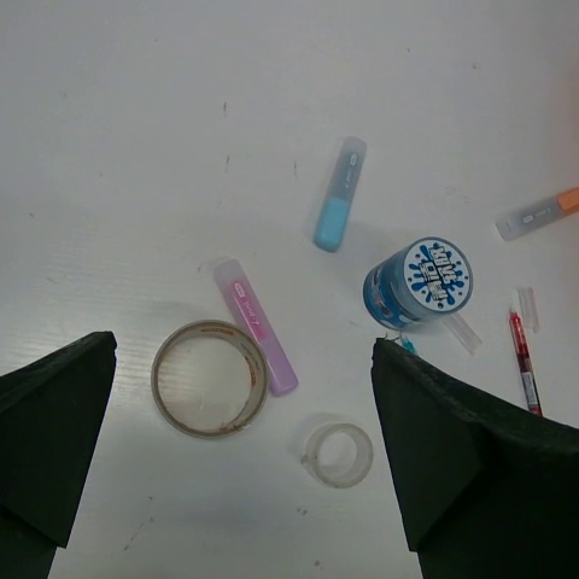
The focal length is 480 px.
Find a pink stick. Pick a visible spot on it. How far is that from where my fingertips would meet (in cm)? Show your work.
Where the fingertips would meet: pixel (240, 346), depth ≈ 14.9 cm
Pink stick: pixel (256, 326), depth ≈ 38.5 cm
Forward = object depth - fingertip depth = 38.5 - 14.9 = 23.6 cm
Right of the fingertips ≈ 0.4 cm
Down from the fingertips ≈ 1.0 cm
Total distance = √(forward² + right² + down²) = √(23.6² + 0.4² + 1.0²) = 23.6 cm
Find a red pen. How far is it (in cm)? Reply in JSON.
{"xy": [522, 358], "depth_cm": 44.8}
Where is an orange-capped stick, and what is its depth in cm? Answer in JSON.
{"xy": [543, 214], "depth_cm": 48.3}
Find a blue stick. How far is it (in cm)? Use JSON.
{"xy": [339, 194], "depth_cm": 43.2}
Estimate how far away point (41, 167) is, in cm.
39.0
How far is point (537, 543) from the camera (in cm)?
6.3
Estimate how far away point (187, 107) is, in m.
0.433
